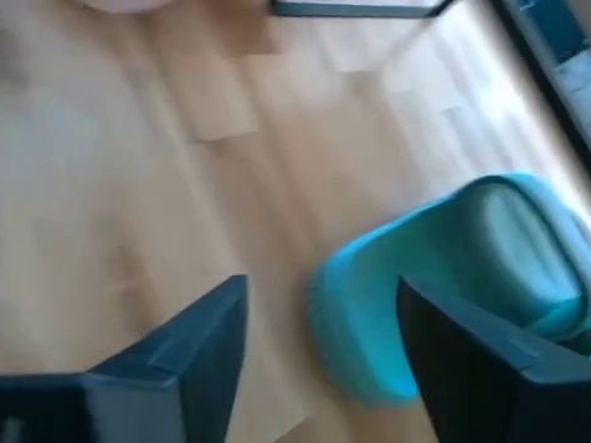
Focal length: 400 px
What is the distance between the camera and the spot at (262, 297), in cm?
19.2 centimeters.
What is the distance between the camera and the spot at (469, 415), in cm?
7.3 centimeters.
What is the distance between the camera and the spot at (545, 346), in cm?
6.8 centimeters.
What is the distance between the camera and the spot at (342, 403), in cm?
19.5 centimeters.
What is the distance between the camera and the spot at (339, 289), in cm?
19.9 centimeters.
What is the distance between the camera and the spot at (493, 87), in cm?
38.4 centimeters.
